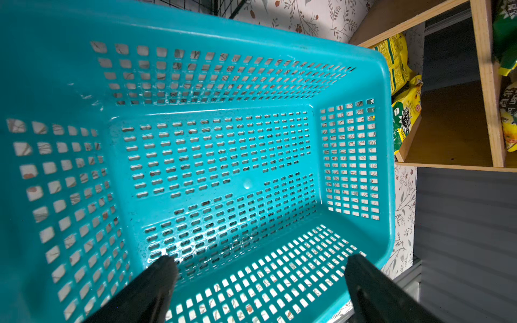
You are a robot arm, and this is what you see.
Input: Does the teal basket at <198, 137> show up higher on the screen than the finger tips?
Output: yes
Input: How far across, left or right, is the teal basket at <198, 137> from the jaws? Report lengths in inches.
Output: 2.8 inches left
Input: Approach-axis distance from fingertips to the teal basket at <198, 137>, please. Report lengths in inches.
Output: 5.5 inches
